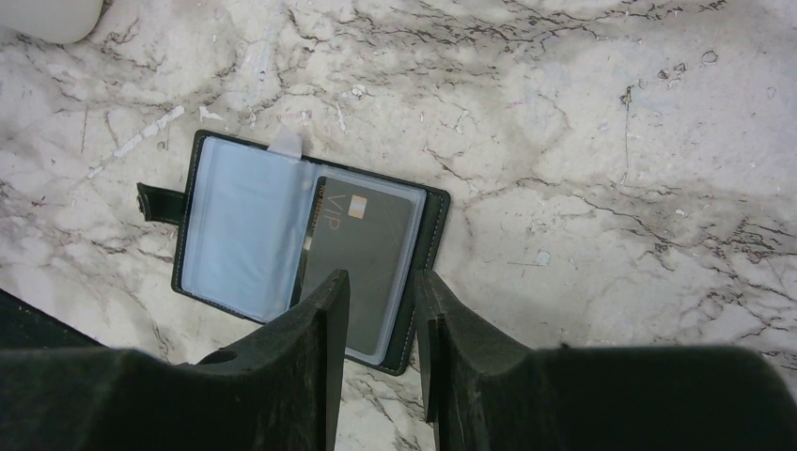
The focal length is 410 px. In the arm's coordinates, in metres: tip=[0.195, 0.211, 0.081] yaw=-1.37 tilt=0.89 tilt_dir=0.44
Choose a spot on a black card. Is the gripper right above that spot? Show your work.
Black card: at (358, 225)
Where the gripper would land: (419, 261)
Error right in the image ≈ -0.031 m
Error up in the image ≈ 0.018 m
Image right, in the arm's axes = (cos(yaw), sin(yaw)) = (cos(-1.37), sin(-1.37)) = (0.199, -0.980)
Image up, in the arm's axes = (-sin(yaw), cos(yaw)) = (0.980, 0.199)
Move = error right × image right + error up × image up = -0.031 × (0.199, -0.980) + 0.018 × (0.980, 0.199) = (0.011, 0.034) m
New position = tip + move = (0.195, 0.211) + (0.011, 0.034) = (0.206, 0.245) m
Length of the move = √(0.011² + 0.034²) = 0.036 m
Lined up (within 0.02 m)? 0.036 ≥ 0.02, so no
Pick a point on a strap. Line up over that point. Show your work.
Strap: at (162, 202)
Where the gripper would land: (419, 261)
Error right in the image ≈ -0.150 m
Error up in the image ≈ 0.031 m
Image right, in the arm's axes = (cos(yaw), sin(yaw)) = (cos(-1.37), sin(-1.37)) = (0.199, -0.980)
Image up, in the arm's axes = (-sin(yaw), cos(yaw)) = (0.980, 0.199)
Move = error right × image right + error up × image up = -0.150 × (0.199, -0.980) + 0.031 × (0.980, 0.199) = (0.001, 0.153) m
New position = tip + move = (0.195, 0.211) + (0.001, 0.153) = (0.196, 0.364) m
Length of the move = √(0.001² + 0.153²) = 0.153 m
Lined up to begin with (within 0.02 m)? 0.153 ≥ 0.02, so no
